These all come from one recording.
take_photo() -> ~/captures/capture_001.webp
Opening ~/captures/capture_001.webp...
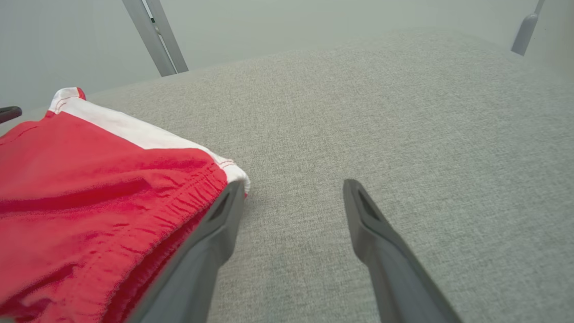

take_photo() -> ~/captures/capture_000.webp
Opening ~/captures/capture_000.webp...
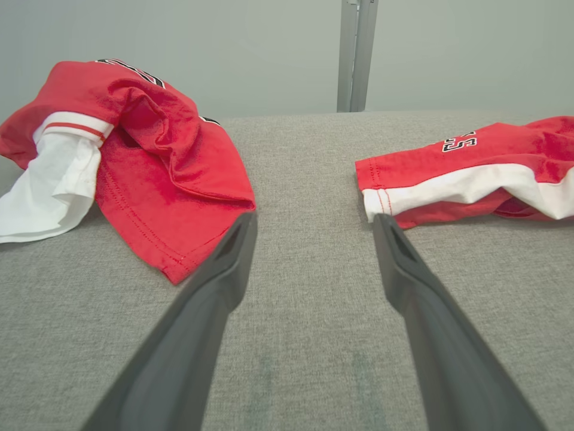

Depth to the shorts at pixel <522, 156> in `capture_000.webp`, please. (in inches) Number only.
7.8
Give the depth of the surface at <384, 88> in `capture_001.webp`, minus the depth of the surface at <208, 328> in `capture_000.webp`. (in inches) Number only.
6.7
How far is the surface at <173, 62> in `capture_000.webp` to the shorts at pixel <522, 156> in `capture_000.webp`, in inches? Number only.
24.9
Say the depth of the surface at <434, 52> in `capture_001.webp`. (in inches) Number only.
11.6
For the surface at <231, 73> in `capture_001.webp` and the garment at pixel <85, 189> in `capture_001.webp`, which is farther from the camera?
surface at <231, 73> in `capture_001.webp`
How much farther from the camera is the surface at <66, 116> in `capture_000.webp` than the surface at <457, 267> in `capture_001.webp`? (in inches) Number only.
4.0
